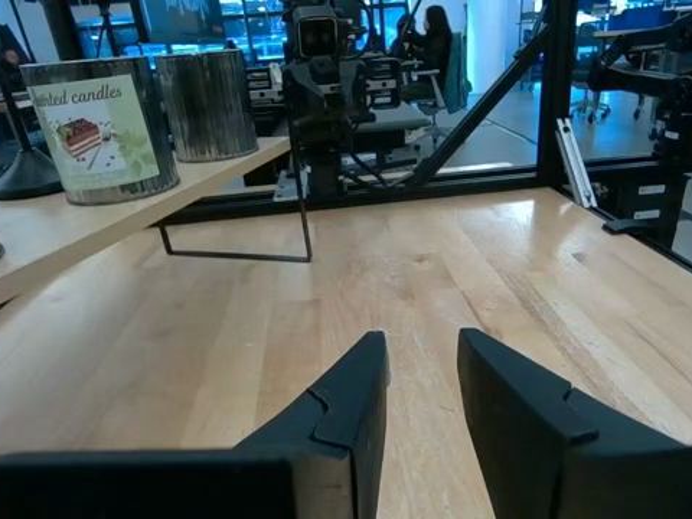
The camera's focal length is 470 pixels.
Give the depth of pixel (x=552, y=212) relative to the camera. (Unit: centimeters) 64.6 centimeters
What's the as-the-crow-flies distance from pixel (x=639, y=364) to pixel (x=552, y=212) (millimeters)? 362 millimeters
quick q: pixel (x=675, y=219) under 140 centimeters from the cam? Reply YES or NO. YES
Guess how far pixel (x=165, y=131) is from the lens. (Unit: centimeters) 34.8 centimeters
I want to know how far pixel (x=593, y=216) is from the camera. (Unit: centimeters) 62.2 centimeters
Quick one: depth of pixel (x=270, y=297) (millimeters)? 494 millimeters
